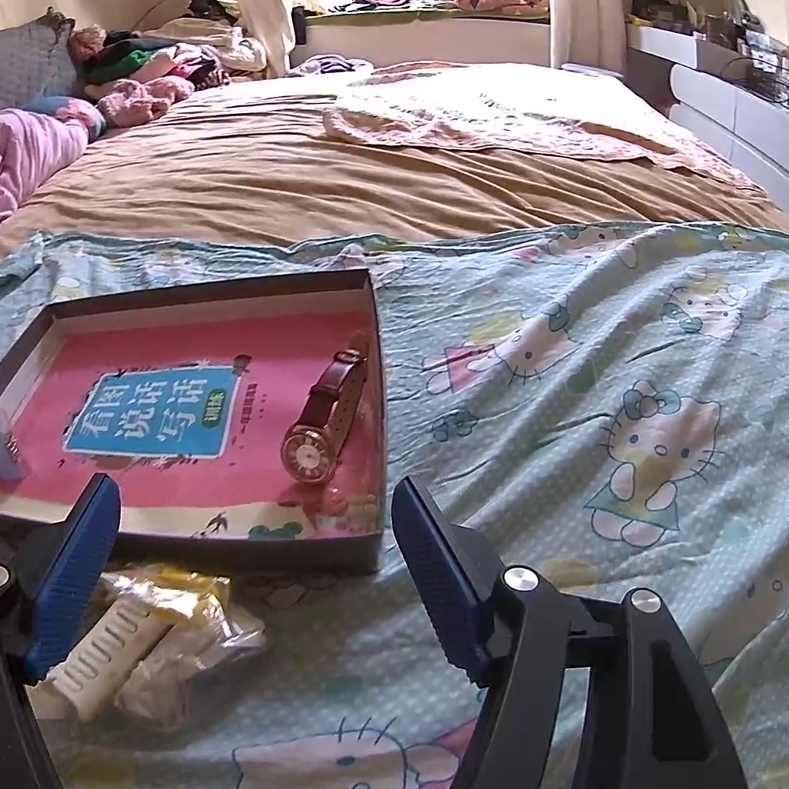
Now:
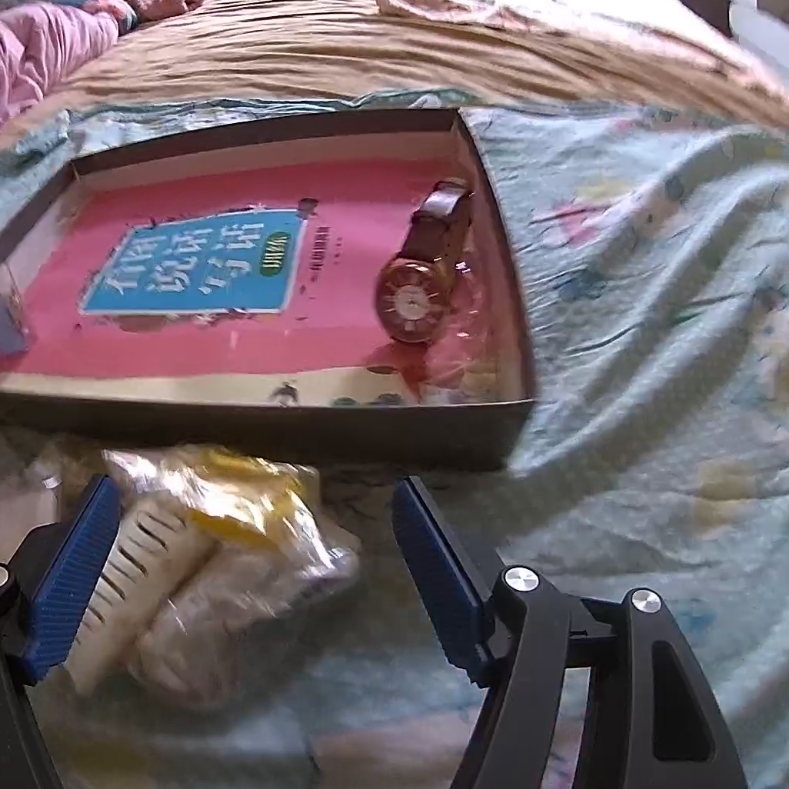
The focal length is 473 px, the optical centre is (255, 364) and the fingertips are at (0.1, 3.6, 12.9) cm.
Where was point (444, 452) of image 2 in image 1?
[328, 564]
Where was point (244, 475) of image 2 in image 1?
[188, 584]
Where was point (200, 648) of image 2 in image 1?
[161, 691]
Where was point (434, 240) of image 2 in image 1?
[325, 409]
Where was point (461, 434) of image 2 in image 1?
[333, 554]
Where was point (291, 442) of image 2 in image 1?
[221, 560]
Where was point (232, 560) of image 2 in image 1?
[181, 636]
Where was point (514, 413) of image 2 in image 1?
[374, 540]
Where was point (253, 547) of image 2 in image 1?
[195, 627]
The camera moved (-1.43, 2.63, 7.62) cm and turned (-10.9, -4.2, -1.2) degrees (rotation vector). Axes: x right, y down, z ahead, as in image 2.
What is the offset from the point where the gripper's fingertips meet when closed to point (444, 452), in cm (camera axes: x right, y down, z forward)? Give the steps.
Same point in image 1: (328, 564)
Lens distortion: too large to triangulate
Depth ~ 14.4 cm
Right of the camera ~ 6.2 cm
Down from the camera ~ 2.9 cm
Offset = (right, down, depth) - fingertips = (6.2, 2.9, 14.4) - (0.1, 3.6, 12.9) = (6.1, -0.7, 1.5) cm
Would closing now pinch that exact spot? no
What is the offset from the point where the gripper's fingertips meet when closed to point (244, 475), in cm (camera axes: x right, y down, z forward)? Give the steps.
Same point in image 1: (188, 584)
Lens distortion: too large to triangulate
Depth ~ 14.2 cm
Right of the camera = (x - centre x) * depth / focal length = (244 - 255) * 14.2 / 473 = -0.3 cm
Down from the camera = (y - centre y) * depth / focal length = (475 - 364) * 14.2 / 473 = 3.3 cm
Offset = (right, down, depth) - fingertips = (-0.3, 3.3, 14.2) - (0.1, 3.6, 12.9) = (-0.4, -0.3, 1.3) cm
Would closing now pinch that exact spot? maybe
